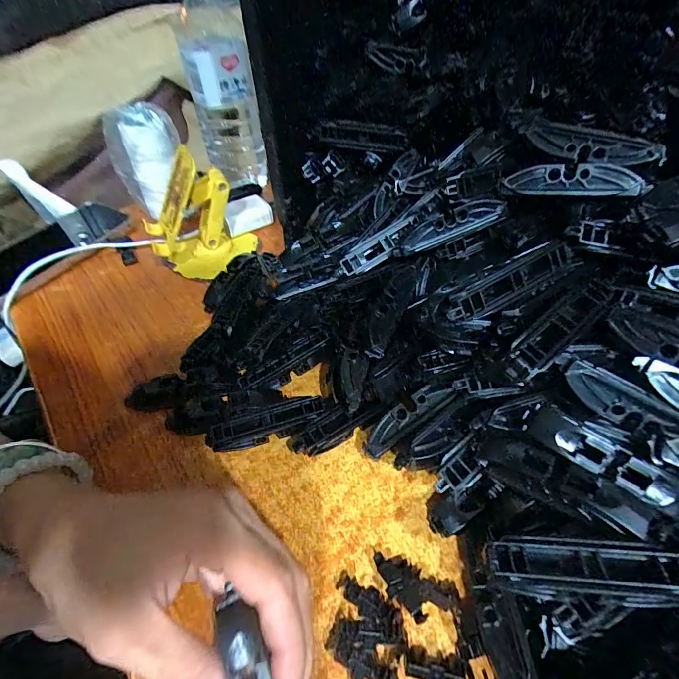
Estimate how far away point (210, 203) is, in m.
0.330
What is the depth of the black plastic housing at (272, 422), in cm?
25.8
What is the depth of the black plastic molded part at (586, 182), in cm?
23.8
